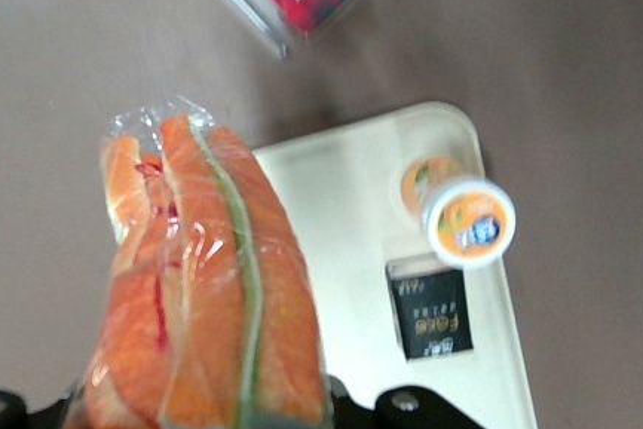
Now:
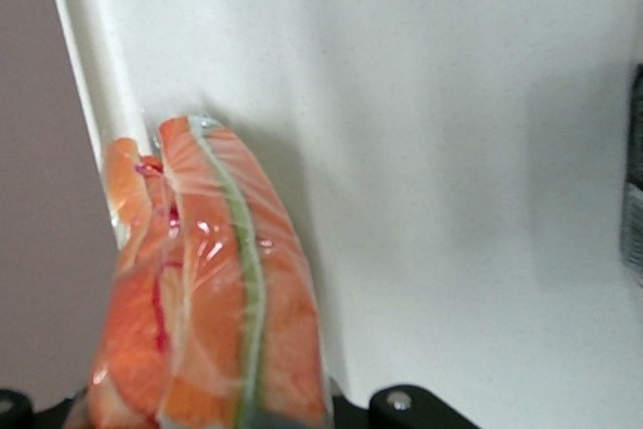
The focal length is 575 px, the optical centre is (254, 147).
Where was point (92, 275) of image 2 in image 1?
hidden
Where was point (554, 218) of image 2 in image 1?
[366, 328]
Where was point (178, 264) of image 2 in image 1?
moved
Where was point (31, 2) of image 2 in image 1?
hidden
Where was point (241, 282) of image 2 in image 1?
moved
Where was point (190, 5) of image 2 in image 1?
hidden
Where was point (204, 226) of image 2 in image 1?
moved
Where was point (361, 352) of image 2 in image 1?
hidden
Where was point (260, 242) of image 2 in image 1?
moved
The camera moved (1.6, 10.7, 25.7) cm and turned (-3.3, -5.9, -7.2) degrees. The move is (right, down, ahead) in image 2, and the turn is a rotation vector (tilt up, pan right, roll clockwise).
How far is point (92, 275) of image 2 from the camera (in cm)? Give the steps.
In image 1: hidden, so can't triangulate
Depth by eye ~ 23.2 cm
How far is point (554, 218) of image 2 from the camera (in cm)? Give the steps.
In image 1: (366, 328)
Lens distortion: small
Corrected for the turn = (366, 328) rotated by (3.3, 5.9, 7.2) degrees = (404, 312)
Shift in x = 404 - 554 = -150 px
Pixels from centre = 404 - 254 = 150 px
Depth = (focal length * move right - pixels from centre * move ahead) / shift = (575 * 1.6 - 150 * 25.7) / (-150) = (920 - 3855) / (-150) = -2935 / (-150) = 19.6 cm
